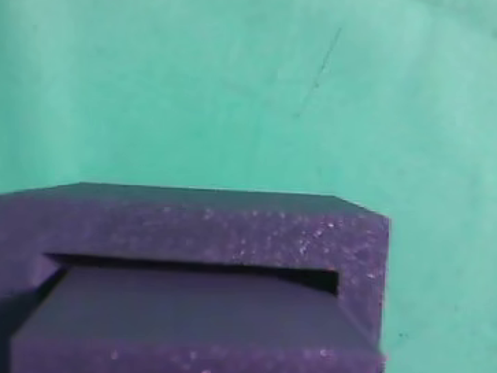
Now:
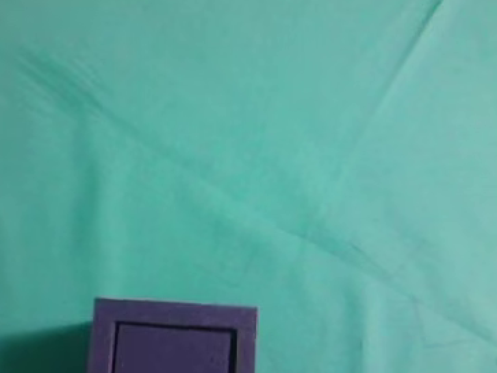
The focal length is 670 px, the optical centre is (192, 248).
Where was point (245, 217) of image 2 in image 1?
out of view
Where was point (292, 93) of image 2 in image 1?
out of view
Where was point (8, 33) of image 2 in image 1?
out of view
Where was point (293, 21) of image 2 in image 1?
out of view
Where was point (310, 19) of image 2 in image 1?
out of view
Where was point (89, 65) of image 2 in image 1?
out of view
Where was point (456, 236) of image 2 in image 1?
out of view
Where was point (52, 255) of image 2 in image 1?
out of view
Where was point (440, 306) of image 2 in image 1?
out of view
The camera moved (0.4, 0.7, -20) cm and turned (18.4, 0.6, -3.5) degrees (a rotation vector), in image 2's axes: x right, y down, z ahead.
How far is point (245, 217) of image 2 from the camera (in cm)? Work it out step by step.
In image 1: out of view, so can't triangulate
Estimated depth ≈ 41.9 cm
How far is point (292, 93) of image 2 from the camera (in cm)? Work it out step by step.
In image 1: out of view, so can't triangulate
Estimated depth ≈ 43.3 cm
